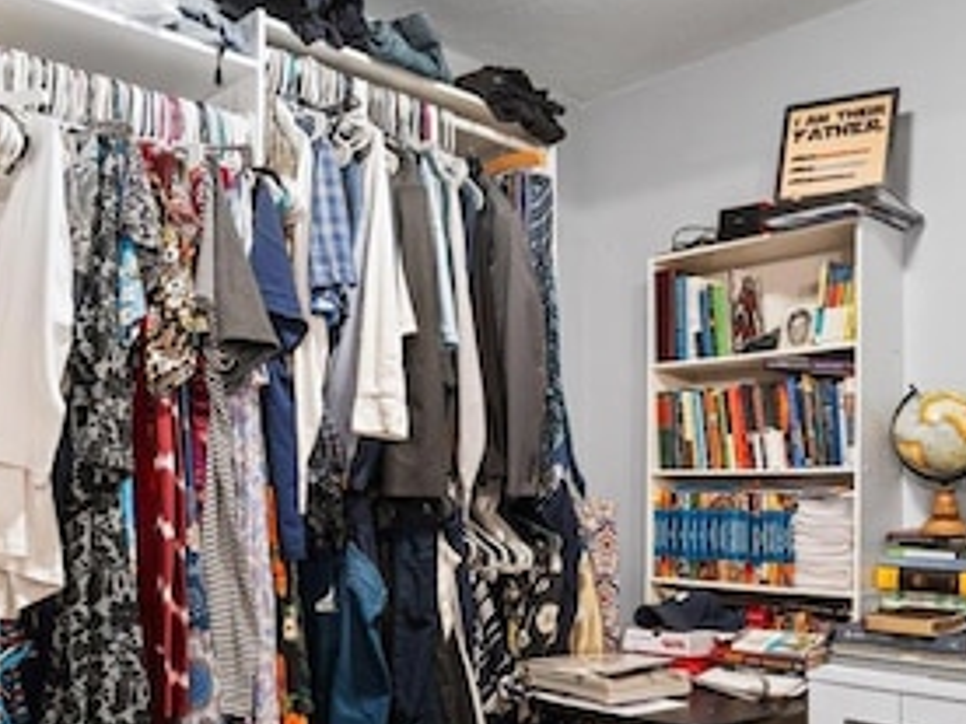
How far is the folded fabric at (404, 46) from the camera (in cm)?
252.3
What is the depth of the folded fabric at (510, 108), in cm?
266.0
